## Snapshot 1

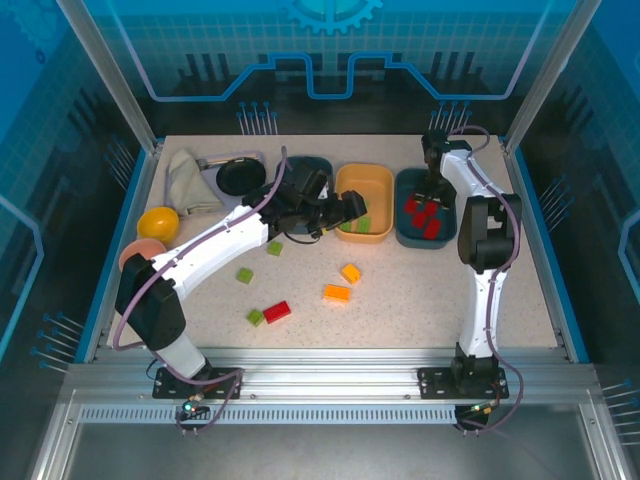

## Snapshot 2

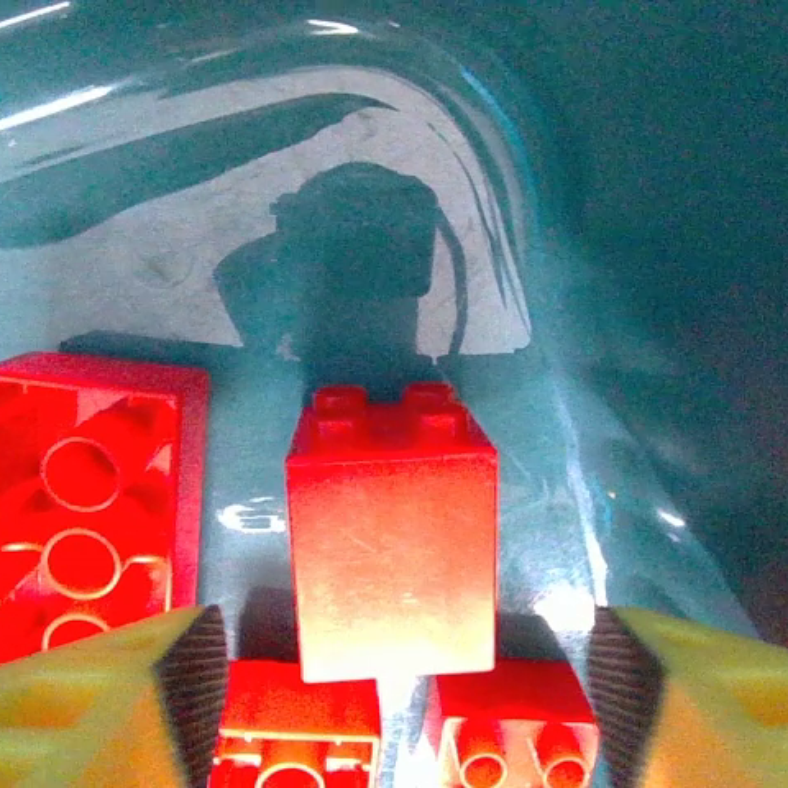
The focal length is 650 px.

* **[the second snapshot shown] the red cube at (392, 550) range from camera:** 0.099 m
